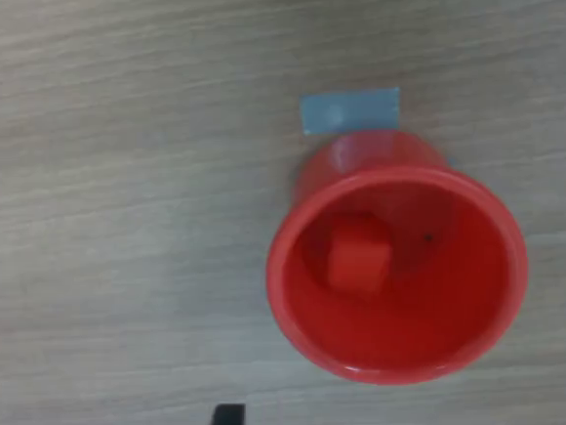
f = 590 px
How far back from the lens is point (361, 16)? I need it in millimetres. Return JSON.
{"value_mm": 251}

Point (61, 106): more than 540 millimeters from the lens or not? Return JSON.
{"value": false}

I need to know which is nearer the camera, point (123, 424) or point (87, 46). Return JSON.
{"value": "point (87, 46)"}

